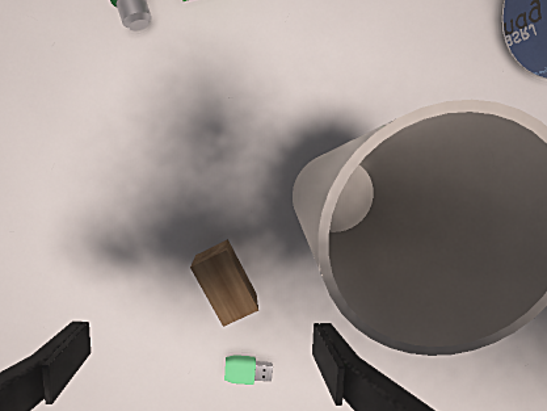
Quick one: the spot at pixel column 390, row 150 nearer the lens than the spot at pixel column 482, row 67? Write 1 for yes and 0 for no.
1
How distant is the block at column 224, row 282 from the cup at column 445, row 225? Use a full sentence.
The real-world distance between the cup at column 445, row 225 and the block at column 224, row 282 is approximately 11.2 centimeters.
So how far away from us is the block at column 224, row 282 in this picture? Use a full sentence.
Seen from the camera, the block at column 224, row 282 lies at a depth of 17.9 centimeters.
The plug at column 247, row 370 further away than the cup at column 445, row 225? Write 1 for yes and 0 for no.
1
